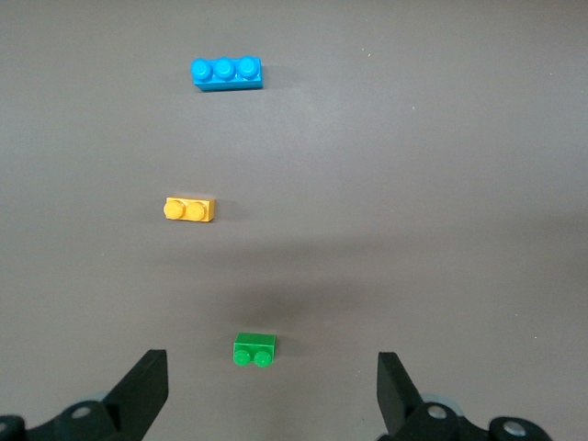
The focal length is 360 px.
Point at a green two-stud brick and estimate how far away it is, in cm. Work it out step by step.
Location: (254, 348)
Opposite edges: (234, 348), (275, 350)
Size in pixels = sqrt((275 - 234)^2 + (350 - 348)^2) = 41 px
True size: about 6.5 cm
Depth = focal length * true size / size in pixels = 360 * 6.5 / 41 = 57.1 cm
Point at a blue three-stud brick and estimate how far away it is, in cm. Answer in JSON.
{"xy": [227, 73], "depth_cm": 48.1}
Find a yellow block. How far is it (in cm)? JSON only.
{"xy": [188, 209], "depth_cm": 51.2}
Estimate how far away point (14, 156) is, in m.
0.540
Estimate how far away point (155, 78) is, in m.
0.525
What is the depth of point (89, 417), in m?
0.104
